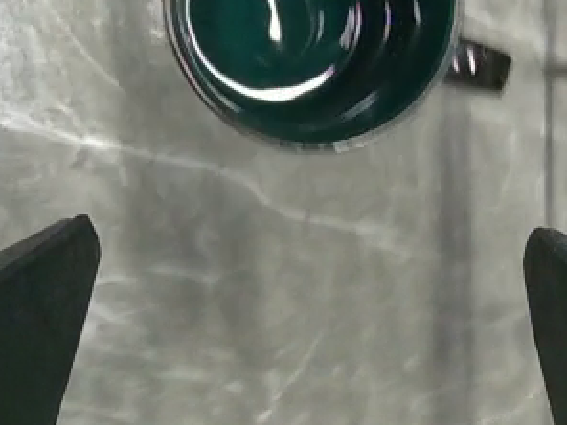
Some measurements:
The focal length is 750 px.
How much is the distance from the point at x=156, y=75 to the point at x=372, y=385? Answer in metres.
0.165

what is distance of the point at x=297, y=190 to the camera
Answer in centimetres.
31.3

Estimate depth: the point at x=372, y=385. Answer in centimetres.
34.0

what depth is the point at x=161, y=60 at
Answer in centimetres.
29.0

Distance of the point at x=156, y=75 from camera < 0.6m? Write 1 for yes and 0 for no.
1

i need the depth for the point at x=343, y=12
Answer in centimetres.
29.6

